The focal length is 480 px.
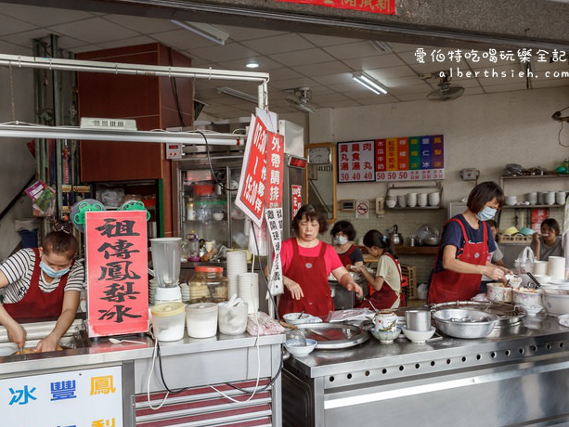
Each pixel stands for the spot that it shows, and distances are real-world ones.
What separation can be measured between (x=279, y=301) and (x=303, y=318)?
0.82 metres

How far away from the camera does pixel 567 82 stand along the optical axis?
7884 millimetres

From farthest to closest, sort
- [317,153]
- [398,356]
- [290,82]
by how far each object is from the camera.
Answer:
[317,153] → [290,82] → [398,356]

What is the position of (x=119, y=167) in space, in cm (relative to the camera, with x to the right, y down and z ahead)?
(-200, -56, 571)

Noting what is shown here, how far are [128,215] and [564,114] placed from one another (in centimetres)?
816

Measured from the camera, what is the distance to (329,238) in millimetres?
9682

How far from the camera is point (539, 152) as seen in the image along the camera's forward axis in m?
8.41

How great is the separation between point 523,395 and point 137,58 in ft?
16.5

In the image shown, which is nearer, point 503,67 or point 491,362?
point 491,362

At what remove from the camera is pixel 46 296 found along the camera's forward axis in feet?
9.52

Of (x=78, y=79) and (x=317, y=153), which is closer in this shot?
(x=78, y=79)

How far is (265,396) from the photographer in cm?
222

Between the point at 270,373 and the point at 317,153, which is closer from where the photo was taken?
the point at 270,373

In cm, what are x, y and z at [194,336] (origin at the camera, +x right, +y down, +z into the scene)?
(-41, 56, 217)

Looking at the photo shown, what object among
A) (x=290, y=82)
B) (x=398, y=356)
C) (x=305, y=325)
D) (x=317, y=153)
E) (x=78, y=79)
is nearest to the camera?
(x=398, y=356)

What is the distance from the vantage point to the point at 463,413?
2.64 m

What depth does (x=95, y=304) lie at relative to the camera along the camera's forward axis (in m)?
2.07

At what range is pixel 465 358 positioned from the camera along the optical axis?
8.66 ft

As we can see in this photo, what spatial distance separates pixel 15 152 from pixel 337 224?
420 centimetres

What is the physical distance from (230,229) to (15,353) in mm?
3532

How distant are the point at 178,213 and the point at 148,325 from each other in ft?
11.8

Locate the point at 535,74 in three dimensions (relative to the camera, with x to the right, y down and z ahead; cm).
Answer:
(364, -202, 725)

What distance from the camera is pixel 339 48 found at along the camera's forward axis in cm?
582
